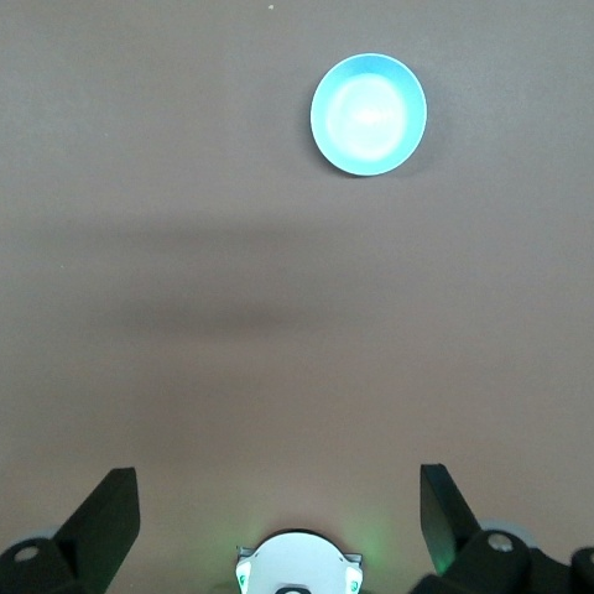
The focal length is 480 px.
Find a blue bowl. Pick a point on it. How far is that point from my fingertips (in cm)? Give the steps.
Where the fingertips would meet: at (279, 473), depth: about 16.4 cm
Blue bowl: at (370, 102), depth: about 53.0 cm
Ahead = object depth - fingertip depth = 53.0 - 16.4 = 36.6 cm
Right of the fingertips: about 7.7 cm
Down from the fingertips: about -27.8 cm
Straight-line distance = sqrt(ahead^2 + right^2 + down^2) = sqrt(36.6^2 + 7.7^2 + (-27.8)^2) = 46.6 cm
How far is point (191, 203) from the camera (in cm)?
57.8
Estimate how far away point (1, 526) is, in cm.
74.5
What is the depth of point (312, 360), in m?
0.629
